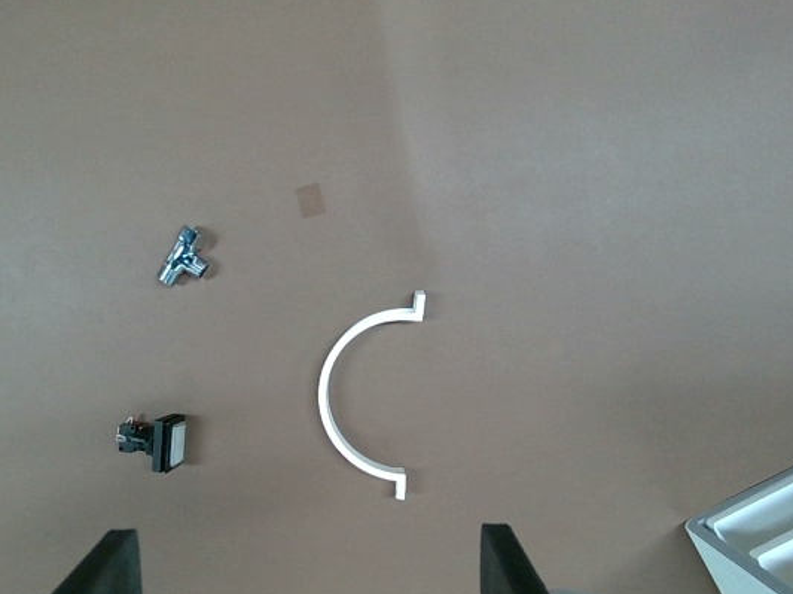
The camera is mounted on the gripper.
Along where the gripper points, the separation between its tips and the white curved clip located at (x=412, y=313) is 378 millimetres.
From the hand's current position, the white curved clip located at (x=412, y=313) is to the right.
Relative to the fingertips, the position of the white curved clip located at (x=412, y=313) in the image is higher.
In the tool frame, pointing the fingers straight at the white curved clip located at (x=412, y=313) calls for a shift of 68 millimetres right and 36 millimetres up.
